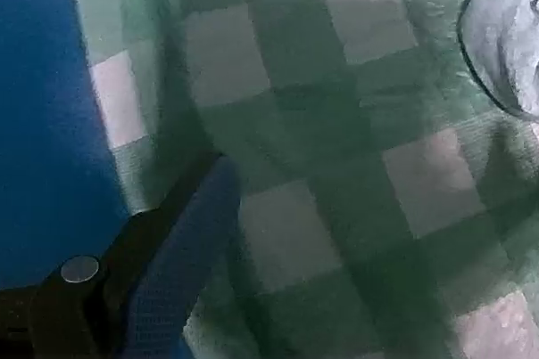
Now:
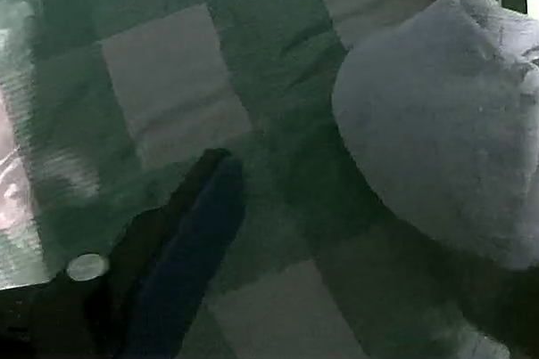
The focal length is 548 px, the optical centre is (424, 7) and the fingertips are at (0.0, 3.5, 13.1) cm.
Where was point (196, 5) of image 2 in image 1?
out of view
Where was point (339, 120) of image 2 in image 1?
[464, 39]
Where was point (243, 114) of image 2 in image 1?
[411, 34]
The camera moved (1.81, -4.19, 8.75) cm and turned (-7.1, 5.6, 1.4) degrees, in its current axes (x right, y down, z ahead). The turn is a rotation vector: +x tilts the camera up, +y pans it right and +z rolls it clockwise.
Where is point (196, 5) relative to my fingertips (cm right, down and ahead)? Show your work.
Match in image 1: out of view, so can't triangulate
Depth ≈ 12.7 cm
Right of the camera ≈ -5.6 cm
Down from the camera ≈ 0.0 cm
Offset = (right, down, depth) - fingertips = (-5.6, 0.0, 12.7) - (0.0, 3.5, 13.1) = (-5.6, -3.5, -0.4) cm
Would the fingertips close on that exact spot? no
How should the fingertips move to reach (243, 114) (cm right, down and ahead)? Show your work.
Match in image 1: (411, 34)
Lens distortion: large, but it mostly cancels out here
With the camera's turn undone = (411, 34) rotated by (7.1, -5.6, -1.4) degrees = (357, -33)
Shift in y = -33 - 114 = -147 px
Pixels from centre = -33 - 7 = -40 px
Depth = (focal length × move down - pixels from centre × move ahead) / shift = (548 × (-4.19) - (-40) × 8.75) / (-147) = (-2296.12 - (-350)) / (-147) = -1946.12 / (-147) = 13.2 cm
Right of the camera ≈ -4.6 cm
Down from the camera ≈ 2.7 cm
Offset = (right, down, depth) - fingertips = (-4.6, 2.7, 13.2) - (0.0, 3.5, 13.1) = (-4.6, -0.8, 0.1) cm
Would the fingertips close on that exact spot? maybe
